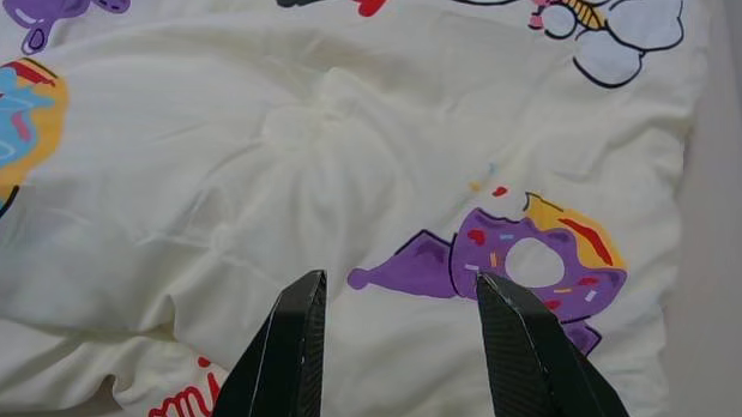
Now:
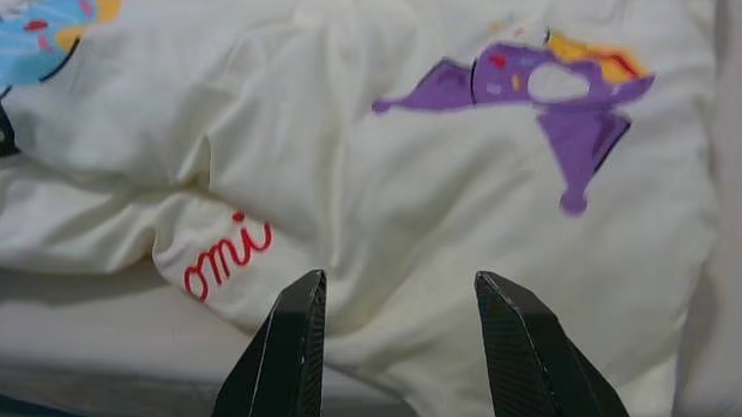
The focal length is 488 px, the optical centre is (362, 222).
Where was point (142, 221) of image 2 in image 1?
[99, 361]
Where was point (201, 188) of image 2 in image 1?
[165, 332]
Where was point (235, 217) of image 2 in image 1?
[201, 361]
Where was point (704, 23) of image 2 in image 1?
[675, 188]
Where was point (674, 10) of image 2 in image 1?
[649, 171]
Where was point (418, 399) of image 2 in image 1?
out of view
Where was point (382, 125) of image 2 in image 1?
[359, 305]
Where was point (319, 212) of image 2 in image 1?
hidden
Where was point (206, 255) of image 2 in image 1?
[172, 401]
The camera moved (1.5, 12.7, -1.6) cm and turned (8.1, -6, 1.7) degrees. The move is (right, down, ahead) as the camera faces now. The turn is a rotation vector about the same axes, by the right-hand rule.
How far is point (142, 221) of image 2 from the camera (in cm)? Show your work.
Match in image 1: (99, 361)
Lens distortion: small
Corrected for the turn = (99, 361) rotated by (-8.1, 6, -1.7) degrees = (155, 437)
Parallax in y = 437 - 221 = 216 px
Pixels from centre = 437 - 222 = 215 px
Depth = (focal length * move down - pixels from centre * move ahead) / parallax = (488 * 12.7 - 215 * (-1.6)) / 216 = (6197.6 - (-344)) / 216 = 6541.6 / 216 = 30.3 cm
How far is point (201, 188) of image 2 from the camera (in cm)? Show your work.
Match in image 1: (165, 332)
Lens distortion: small
Corrected for the turn = (165, 332) rotated by (-8.1, 6, -1.7) degrees = (220, 407)
Parallax in y = 407 - 188 = 219 px
Pixels from centre = 407 - 222 = 185 px
Depth = (focal length * move down - pixels from centre * move ahead) / parallax = (488 * 12.7 - 185 * (-1.6)) / 219 = (6197.6 - (-296)) / 219 = 6493.6 / 219 = 29.7 cm
